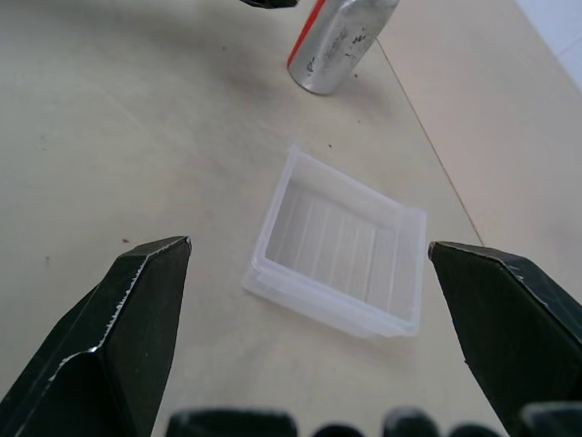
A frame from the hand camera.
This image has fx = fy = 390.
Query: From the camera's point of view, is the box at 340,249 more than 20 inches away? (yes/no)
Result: no
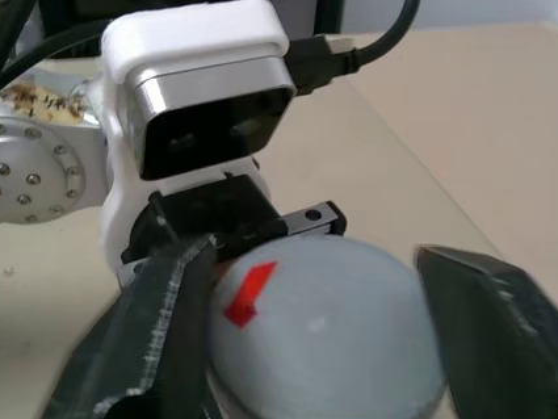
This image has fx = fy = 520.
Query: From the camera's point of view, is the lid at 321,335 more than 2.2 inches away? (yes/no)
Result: yes
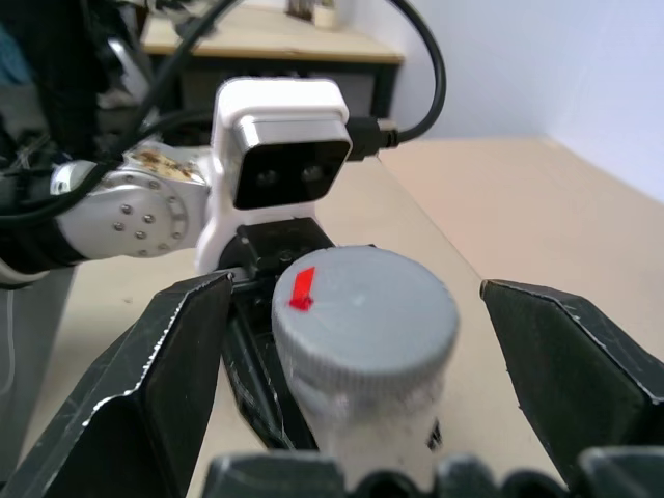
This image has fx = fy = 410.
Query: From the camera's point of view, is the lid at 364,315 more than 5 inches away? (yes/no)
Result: no
